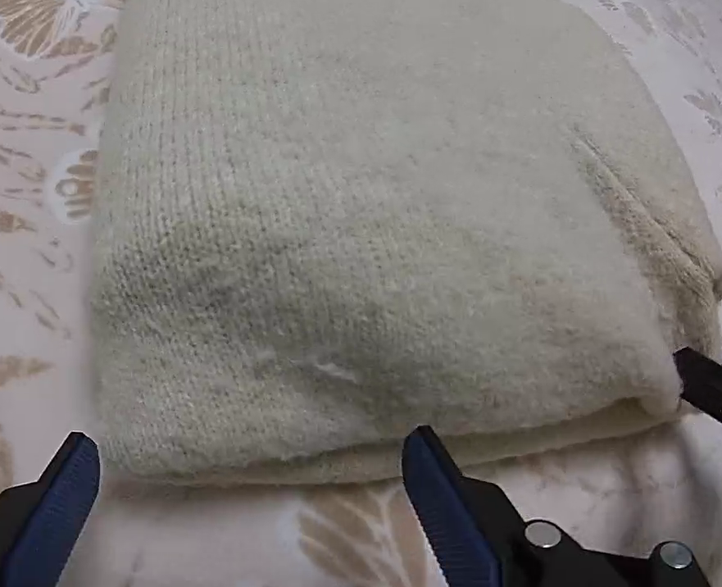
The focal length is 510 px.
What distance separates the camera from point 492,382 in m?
0.131

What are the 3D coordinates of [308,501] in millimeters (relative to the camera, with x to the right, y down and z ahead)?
(-14, 65, 150)

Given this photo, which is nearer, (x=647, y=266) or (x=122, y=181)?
(x=122, y=181)

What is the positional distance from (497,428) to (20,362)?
0.500 feet

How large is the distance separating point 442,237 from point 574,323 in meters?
0.048

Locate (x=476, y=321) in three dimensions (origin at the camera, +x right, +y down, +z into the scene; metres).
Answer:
(0.030, 0.007, 0.127)

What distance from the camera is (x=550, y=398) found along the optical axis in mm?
140

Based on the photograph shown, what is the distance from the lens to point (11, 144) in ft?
0.580

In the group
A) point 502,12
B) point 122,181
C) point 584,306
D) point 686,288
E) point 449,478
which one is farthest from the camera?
point 502,12

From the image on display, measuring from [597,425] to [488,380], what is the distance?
76 millimetres

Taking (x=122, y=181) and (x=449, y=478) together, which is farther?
(x=122, y=181)

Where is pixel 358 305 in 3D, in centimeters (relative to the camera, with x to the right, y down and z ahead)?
(-0.1, 0.3, 11.8)

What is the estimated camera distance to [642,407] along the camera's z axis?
0.563ft

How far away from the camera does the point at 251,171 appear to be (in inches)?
4.66

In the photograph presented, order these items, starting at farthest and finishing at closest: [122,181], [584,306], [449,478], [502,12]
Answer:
[502,12] > [584,306] > [122,181] > [449,478]

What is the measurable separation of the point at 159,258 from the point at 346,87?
3.22 inches

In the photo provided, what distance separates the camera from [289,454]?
12.2cm

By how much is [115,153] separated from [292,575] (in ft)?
0.448

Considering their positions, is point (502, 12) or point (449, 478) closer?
point (449, 478)

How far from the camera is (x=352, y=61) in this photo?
0.523ft

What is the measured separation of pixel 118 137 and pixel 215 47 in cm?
4.8

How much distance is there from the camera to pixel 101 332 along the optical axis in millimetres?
113

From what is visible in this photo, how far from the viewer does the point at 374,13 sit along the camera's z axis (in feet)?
0.615
